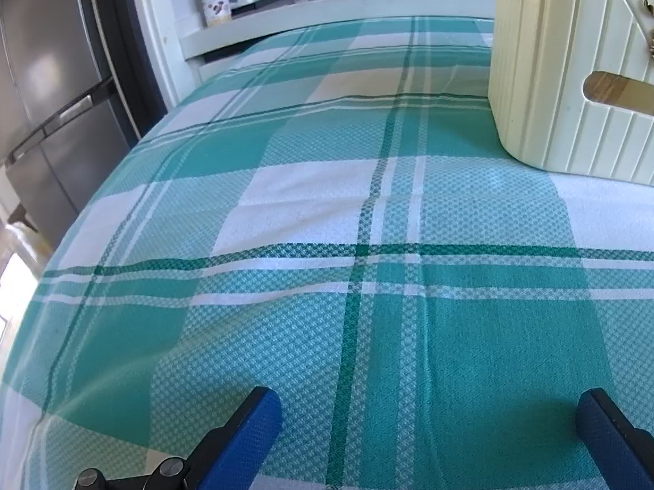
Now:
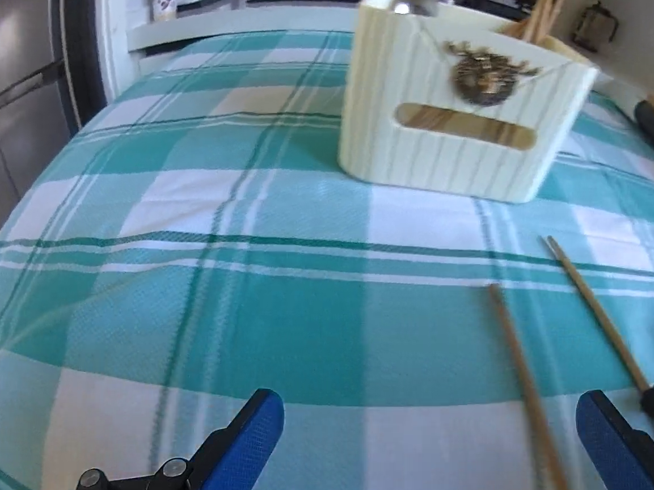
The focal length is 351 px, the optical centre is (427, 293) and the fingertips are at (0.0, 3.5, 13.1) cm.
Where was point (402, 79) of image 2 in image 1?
[596, 43]
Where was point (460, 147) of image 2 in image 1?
[651, 128]
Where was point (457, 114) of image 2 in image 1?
[639, 88]
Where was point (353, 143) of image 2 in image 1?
[528, 122]
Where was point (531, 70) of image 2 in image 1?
out of view
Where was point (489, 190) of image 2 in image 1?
out of view
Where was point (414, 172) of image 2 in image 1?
[599, 158]
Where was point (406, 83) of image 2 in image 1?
[599, 49]
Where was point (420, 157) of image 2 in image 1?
[608, 140]
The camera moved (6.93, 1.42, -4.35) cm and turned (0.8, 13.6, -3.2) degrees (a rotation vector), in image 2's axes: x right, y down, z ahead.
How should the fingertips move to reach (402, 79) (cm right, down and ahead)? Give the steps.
In image 1: (596, 43)
Lens distortion: too large to triangulate
Depth ~ 18.0 cm
Right of the camera ~ -1.5 cm
Down from the camera ~ -12.7 cm
Offset = (right, down, depth) - fingertips = (-1.5, -12.7, 18.0) - (0.0, 3.5, 13.1) = (-1.5, -16.2, 4.9) cm
Between the fingers? no
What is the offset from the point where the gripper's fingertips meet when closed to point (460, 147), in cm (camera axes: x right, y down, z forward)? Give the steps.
In image 1: (651, 128)
Lens distortion: too large to triangulate
Depth ~ 22.2 cm
Right of the camera ~ 2.2 cm
Down from the camera ~ -9.9 cm
Offset = (right, down, depth) - fingertips = (2.2, -9.9, 22.2) - (0.0, 3.5, 13.1) = (2.2, -13.4, 9.1) cm
Between the fingers? no
